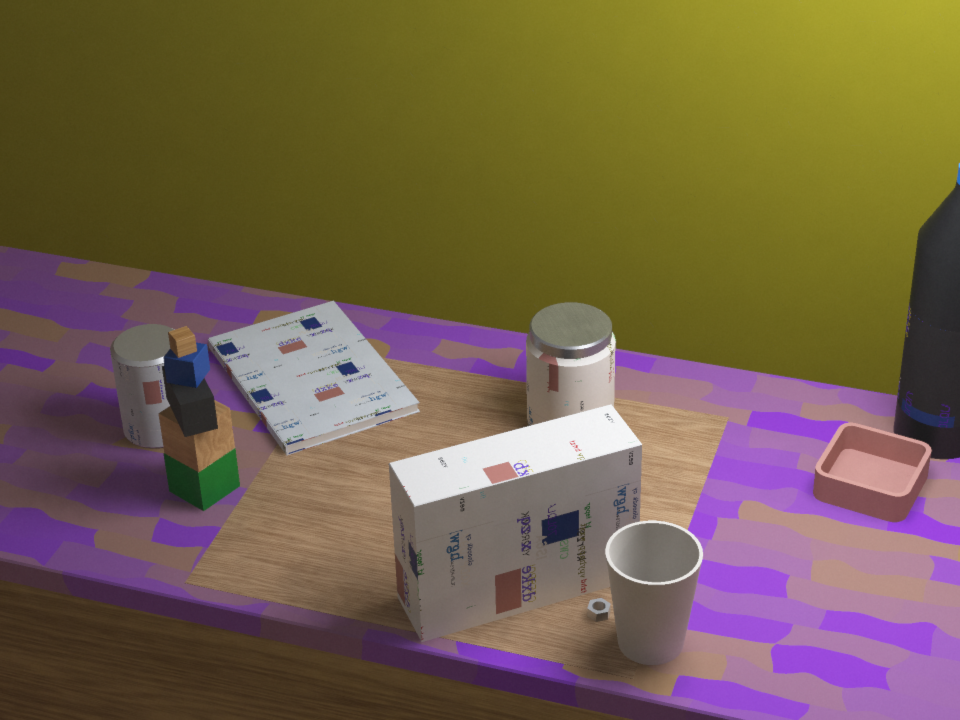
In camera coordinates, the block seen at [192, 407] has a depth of 1.79 metres.
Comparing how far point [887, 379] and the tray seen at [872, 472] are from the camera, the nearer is the tray seen at [872, 472].
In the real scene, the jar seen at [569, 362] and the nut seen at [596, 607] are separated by 0.26 metres, point to point.
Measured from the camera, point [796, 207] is 2.19 metres away.
